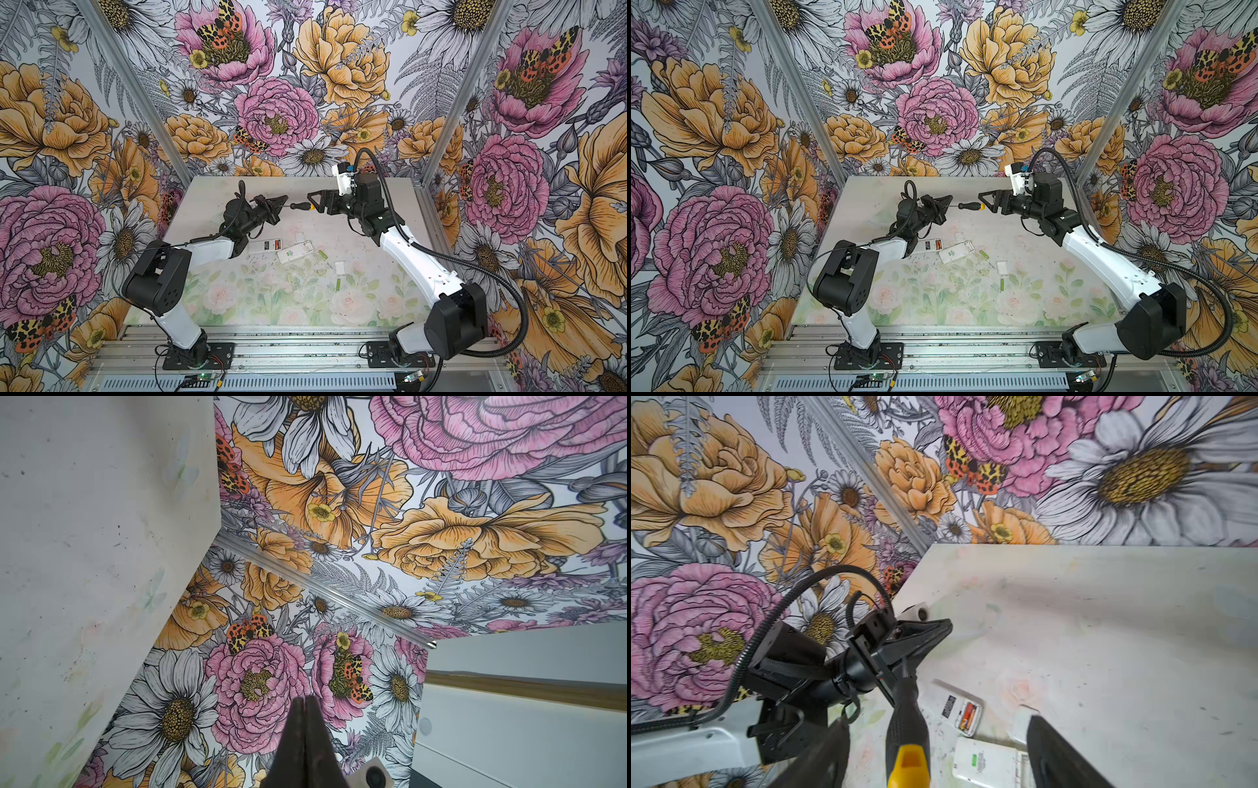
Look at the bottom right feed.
- i need the depth for the copper-orange battery @ (967, 717)
Give it in cm.
- 40.1 cm
- Where is the copper-orange battery @ (967, 717) left-right relative to the gripper fingers, and how far in cm?
- 5.5 cm to the right
